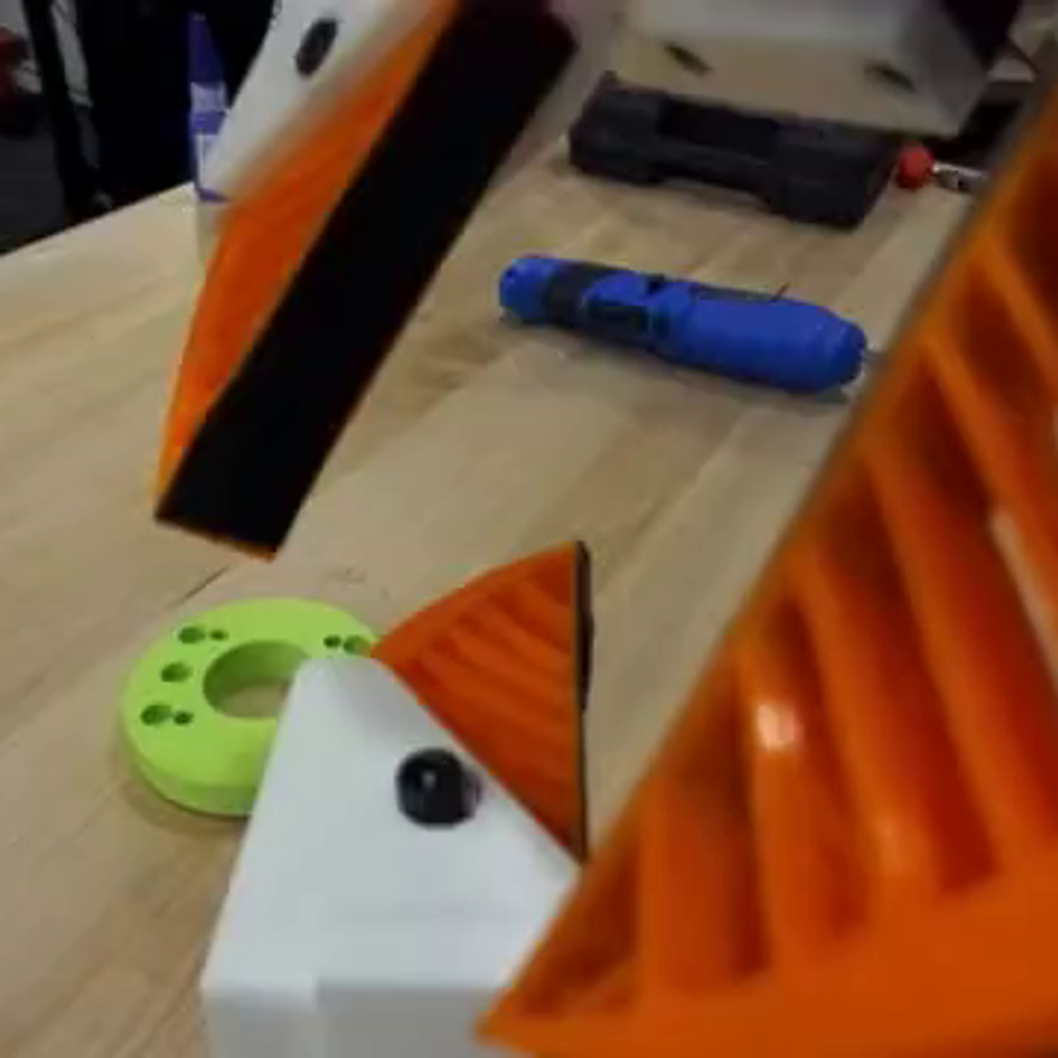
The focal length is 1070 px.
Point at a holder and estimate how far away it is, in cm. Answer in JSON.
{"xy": [183, 747], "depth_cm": 34.1}
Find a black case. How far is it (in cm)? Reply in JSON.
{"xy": [745, 145], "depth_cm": 78.2}
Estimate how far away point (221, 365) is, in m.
0.14
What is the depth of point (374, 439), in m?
0.52
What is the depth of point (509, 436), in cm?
53.4
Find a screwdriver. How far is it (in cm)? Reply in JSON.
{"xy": [689, 318], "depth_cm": 57.3}
